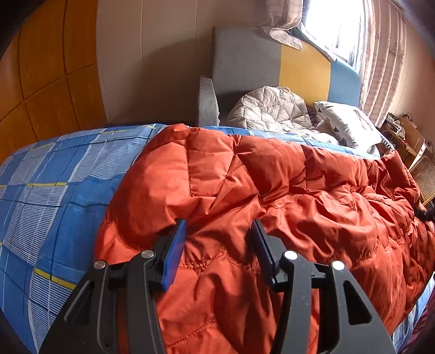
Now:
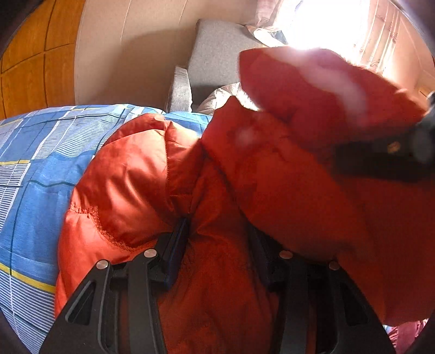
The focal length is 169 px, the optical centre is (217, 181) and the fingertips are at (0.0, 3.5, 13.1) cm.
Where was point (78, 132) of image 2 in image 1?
[110, 155]
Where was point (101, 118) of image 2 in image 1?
[130, 141]
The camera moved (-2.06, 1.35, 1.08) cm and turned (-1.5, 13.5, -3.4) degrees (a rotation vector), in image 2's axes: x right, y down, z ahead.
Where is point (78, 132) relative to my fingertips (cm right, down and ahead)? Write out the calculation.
Same point in image 1: (110, 155)
Lens distortion: too large to triangulate
Depth by eye ≈ 19.1 cm
Right of the camera ≈ -22.0 cm
Down from the camera ≈ -7.8 cm
Offset = (right, down, depth) − fingertips = (-22.0, -7.8, 19.1) − (0.0, 3.5, 13.1) = (-22.0, -11.3, 6.0) cm
Would the fingertips close on that exact spot? no
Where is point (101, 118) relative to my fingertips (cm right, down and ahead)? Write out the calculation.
Same point in image 1: (130, 141)
Lens distortion: too large to triangulate
Depth by eye ≈ 22.5 cm
Right of the camera ≈ -20.1 cm
Down from the camera ≈ -10.8 cm
Offset = (right, down, depth) − fingertips = (-20.1, -10.8, 22.5) − (0.0, 3.5, 13.1) = (-20.1, -14.3, 9.4) cm
Would the fingertips close on that exact spot? no
